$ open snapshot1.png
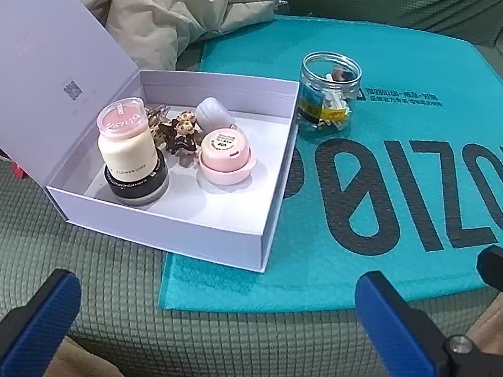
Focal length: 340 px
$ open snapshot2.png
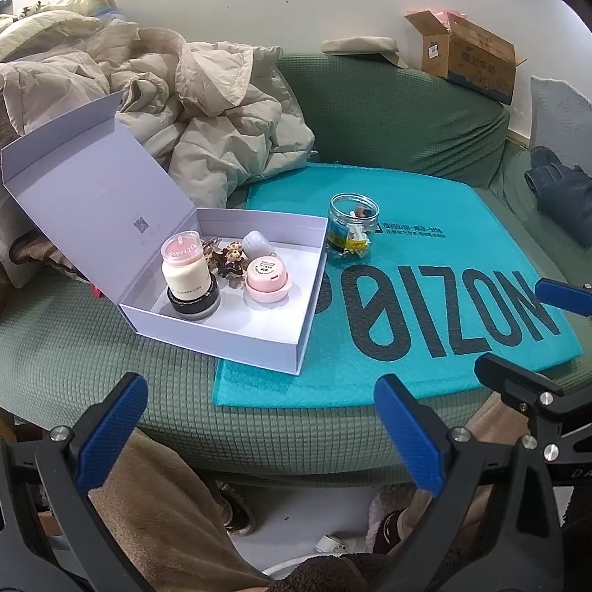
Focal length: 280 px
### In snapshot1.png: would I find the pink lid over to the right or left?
left

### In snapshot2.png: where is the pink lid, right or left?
left

